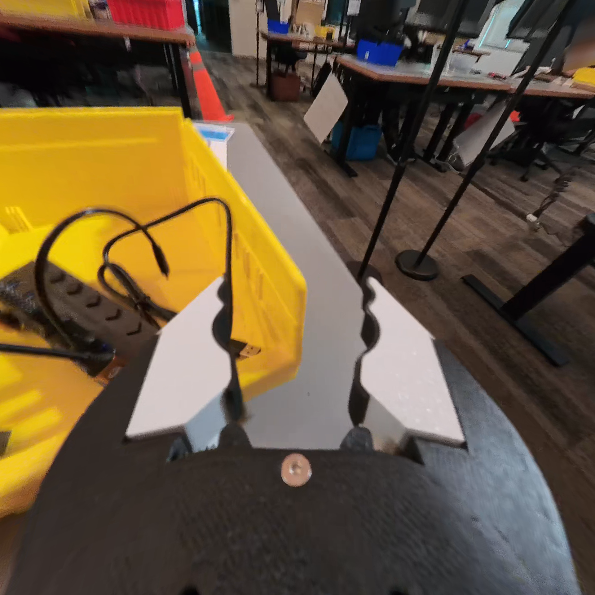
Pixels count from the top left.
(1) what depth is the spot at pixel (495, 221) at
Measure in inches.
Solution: 75.1 in
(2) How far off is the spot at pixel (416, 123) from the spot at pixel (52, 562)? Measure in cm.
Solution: 105.4 cm
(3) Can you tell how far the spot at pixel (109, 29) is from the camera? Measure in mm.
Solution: 1066 mm
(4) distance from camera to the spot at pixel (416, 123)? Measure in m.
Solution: 0.798 m
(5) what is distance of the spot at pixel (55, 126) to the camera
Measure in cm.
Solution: 22.4 cm
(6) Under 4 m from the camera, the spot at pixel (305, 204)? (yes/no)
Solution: Yes
